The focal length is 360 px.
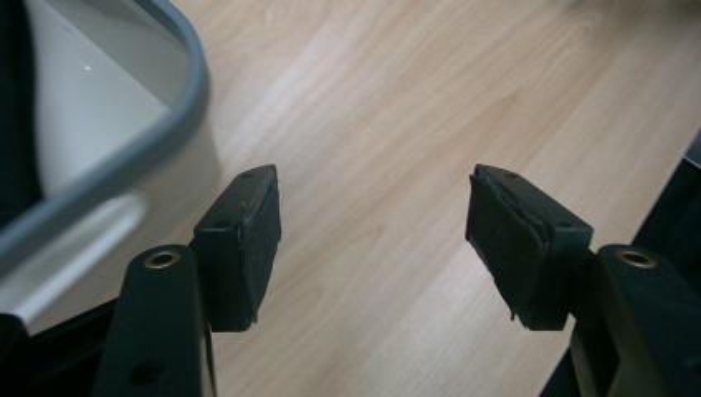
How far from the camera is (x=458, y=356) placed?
0.192 m

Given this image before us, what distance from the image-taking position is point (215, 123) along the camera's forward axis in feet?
0.698

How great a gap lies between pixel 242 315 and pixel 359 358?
0.410 ft

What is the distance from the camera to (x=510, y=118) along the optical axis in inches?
9.73

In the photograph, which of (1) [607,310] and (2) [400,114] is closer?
(1) [607,310]

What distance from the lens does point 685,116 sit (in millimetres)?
276

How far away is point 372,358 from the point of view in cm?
18.5

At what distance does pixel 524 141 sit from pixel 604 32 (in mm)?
145

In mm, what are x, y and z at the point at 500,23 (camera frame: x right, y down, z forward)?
(118, -136, 277)

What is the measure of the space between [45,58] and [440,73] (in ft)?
0.797

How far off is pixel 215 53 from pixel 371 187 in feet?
0.429

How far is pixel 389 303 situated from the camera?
0.196m

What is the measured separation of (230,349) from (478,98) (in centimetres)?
21.9

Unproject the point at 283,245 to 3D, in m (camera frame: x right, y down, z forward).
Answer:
(-0.036, 0.026, 0.197)

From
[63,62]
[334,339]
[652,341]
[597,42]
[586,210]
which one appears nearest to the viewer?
[652,341]

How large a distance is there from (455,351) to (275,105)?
0.581 ft

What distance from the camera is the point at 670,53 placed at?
0.298m

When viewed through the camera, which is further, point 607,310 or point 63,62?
point 63,62

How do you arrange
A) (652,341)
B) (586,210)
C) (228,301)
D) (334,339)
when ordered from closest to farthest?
1. (652,341)
2. (228,301)
3. (334,339)
4. (586,210)

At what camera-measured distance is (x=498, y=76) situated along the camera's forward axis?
0.847 ft

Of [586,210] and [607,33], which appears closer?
[586,210]

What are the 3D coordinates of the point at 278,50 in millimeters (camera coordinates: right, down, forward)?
(-46, -97, 235)

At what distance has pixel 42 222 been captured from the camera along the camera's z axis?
0.098 metres
